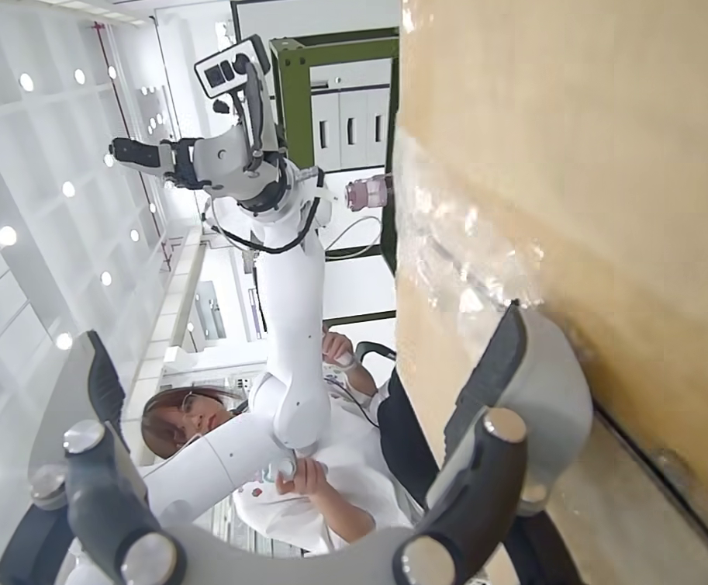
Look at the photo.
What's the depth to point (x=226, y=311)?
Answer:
About 585 cm from the camera.
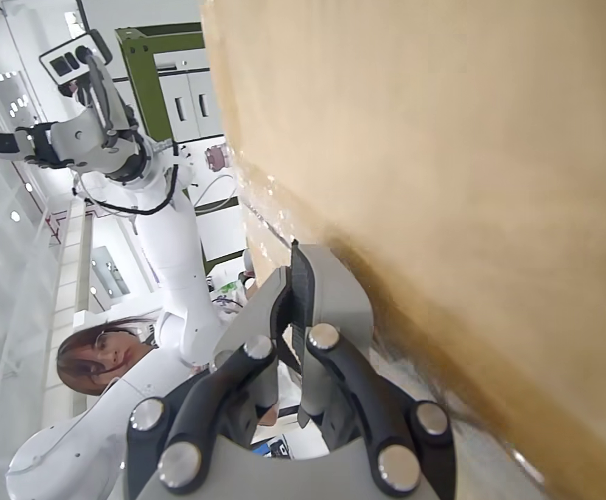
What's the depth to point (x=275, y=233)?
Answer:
About 17 cm from the camera.
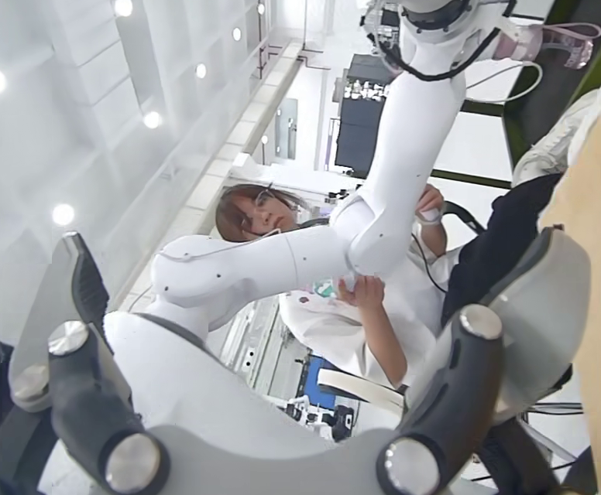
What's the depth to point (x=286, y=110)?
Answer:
About 623 cm from the camera.
